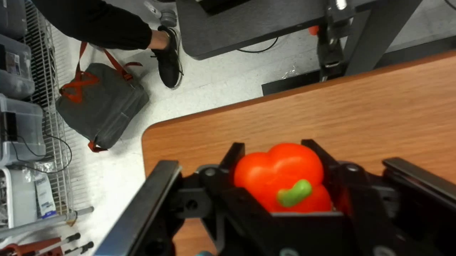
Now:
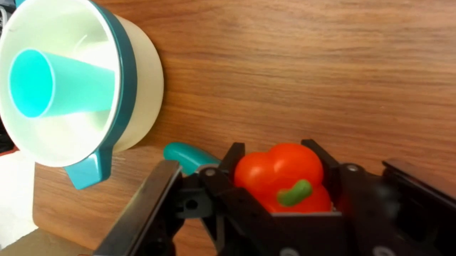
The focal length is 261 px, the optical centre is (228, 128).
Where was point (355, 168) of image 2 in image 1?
on the gripper
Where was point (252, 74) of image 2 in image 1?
out of view
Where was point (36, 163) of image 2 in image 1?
out of view
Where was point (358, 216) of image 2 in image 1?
on the gripper
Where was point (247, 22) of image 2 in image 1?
hidden
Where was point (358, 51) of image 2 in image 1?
out of view
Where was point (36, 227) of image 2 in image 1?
out of view
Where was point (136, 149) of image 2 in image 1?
out of view
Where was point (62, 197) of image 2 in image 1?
out of view
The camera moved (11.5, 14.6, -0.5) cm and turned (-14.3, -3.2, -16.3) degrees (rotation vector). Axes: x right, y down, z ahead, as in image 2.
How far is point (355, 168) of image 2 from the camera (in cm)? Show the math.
Match in image 1: it moves with the camera, so can't triangulate
Estimated depth: about 12.7 cm
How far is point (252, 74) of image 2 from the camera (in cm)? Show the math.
Match in image 1: out of view, so can't triangulate
Estimated depth: about 20.0 cm
